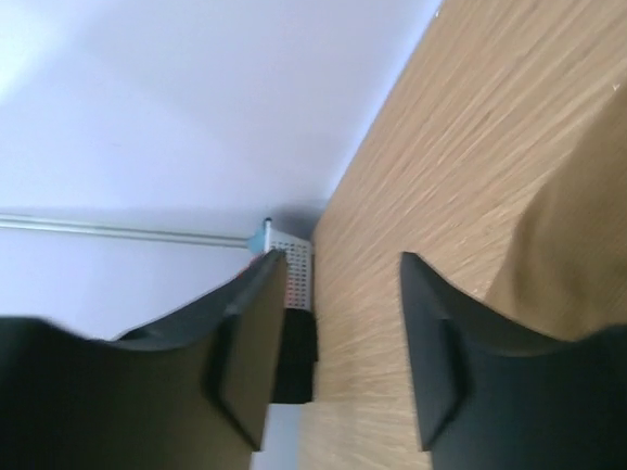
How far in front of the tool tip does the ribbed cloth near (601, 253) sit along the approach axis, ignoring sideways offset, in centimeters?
Around 2.9 centimeters
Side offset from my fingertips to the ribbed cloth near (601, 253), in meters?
Right by 0.121 meters
